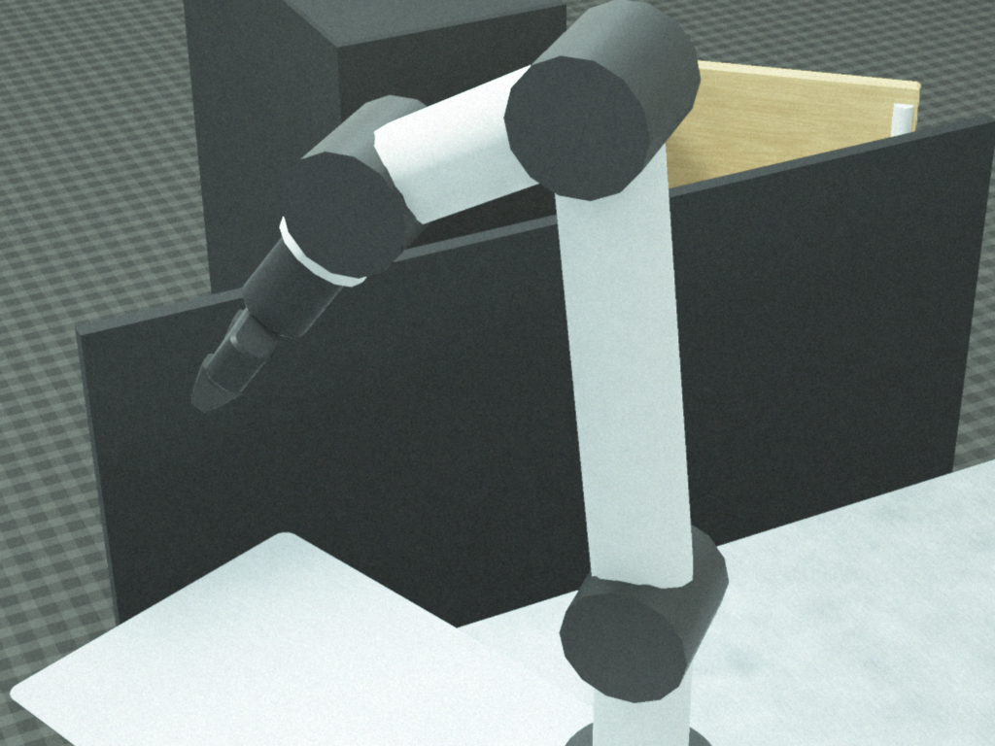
- depth from camera for point 423,403
Roughly is fine. Use a full sentence.
- Seen from the camera, point 423,403 lies at a depth of 7 feet.
- What's the depth of point 506,558 in this frame? Roughly is fine. Use a full sentence.
- Measured from the camera, point 506,558 is 8 feet away.
- Estimate the camera's range to point 577,248. Roughly is fine. Use a full sentence.
- From where the picture was taken, point 577,248 is about 4 feet away.
- I'd like the distance from the camera to point 587,737. Roughly is fine. Use a full sentence.
- As far as I can tell, point 587,737 is 5 feet from the camera.
- Determine the distance from point 423,403 to point 577,248. Roughly is fine. Use a full sentence.
- Point 423,403 and point 577,248 sit about 3 feet from each other.
- Tell me how far into the scene point 595,711 sits, measured from the camera. Roughly is fine. Use a full sentence.
- The distance from the camera to point 595,711 is 5 feet.
- Say how far point 603,354 is from point 688,696. Roughly is fine. Use a full sentence.
- The estimated distance from point 688,696 to point 603,354 is 1 foot.
- Point 603,354 is how far from the camera? Roughly is fine. Use a full sentence.
- Along the camera's viewing axis, point 603,354 is 5 feet out.
